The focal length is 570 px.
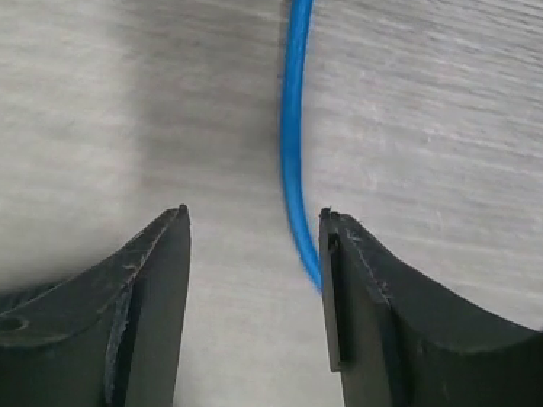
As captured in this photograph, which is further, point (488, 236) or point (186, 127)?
point (488, 236)

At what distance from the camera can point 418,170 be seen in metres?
0.187

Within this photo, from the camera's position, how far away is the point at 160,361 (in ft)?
0.354

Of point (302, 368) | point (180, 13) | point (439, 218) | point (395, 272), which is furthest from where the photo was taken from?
point (302, 368)

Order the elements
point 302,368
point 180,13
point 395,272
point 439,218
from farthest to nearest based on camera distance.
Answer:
point 302,368 → point 439,218 → point 180,13 → point 395,272

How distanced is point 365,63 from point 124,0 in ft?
0.240

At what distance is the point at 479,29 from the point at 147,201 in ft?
0.382

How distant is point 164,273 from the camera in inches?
4.33

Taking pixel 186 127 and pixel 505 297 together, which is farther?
pixel 505 297

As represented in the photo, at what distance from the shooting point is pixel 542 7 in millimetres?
168

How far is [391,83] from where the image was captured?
0.570 ft

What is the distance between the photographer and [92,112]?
0.556 feet

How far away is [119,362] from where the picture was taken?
81 millimetres

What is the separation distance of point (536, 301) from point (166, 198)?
0.141 metres

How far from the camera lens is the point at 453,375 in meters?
0.054

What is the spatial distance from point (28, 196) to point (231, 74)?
0.075 metres

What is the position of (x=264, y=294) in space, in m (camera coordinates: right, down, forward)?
(-0.002, 0.031, 0.202)

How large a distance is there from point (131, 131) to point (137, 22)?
0.033 metres

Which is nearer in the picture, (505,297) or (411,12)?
(411,12)

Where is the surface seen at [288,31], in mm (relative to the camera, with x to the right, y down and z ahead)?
(5, -50, 162)

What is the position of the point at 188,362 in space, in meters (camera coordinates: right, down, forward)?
(-0.030, 0.057, 0.212)

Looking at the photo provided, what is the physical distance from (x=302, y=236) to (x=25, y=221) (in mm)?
90

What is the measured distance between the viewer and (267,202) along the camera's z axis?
187 millimetres
